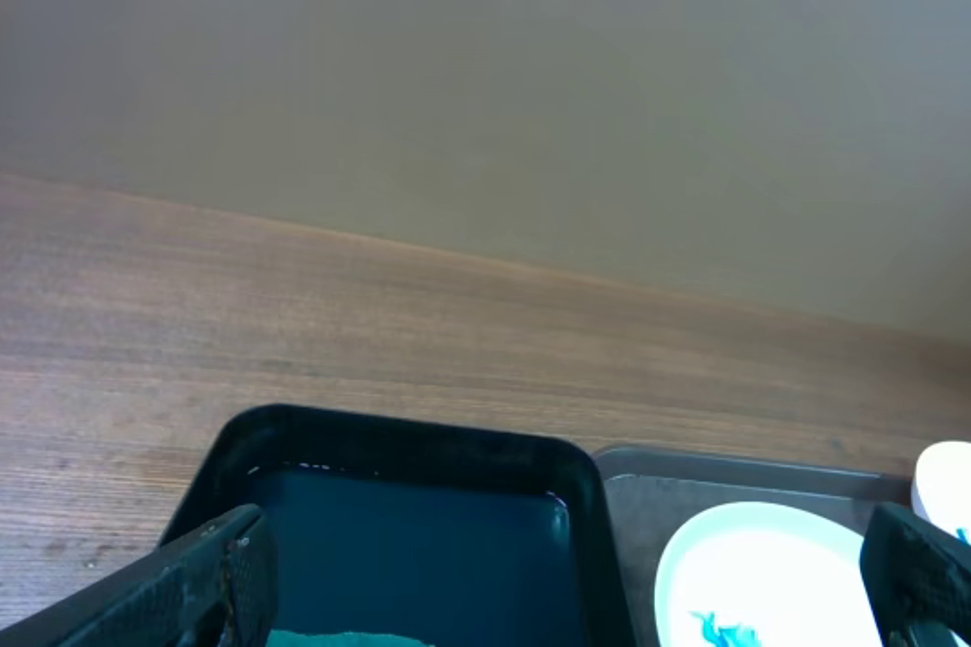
Query: how far r the fingers from the smeared plate at [760, 560]
Result: Approximately 29.2 cm.
